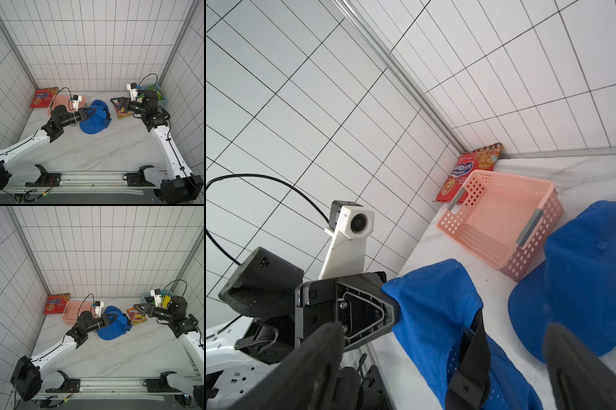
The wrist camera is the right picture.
lateral correction for the pink basket at 527,259: right
the pink basket at 527,259 distance along gripper axis (millimeters): 331
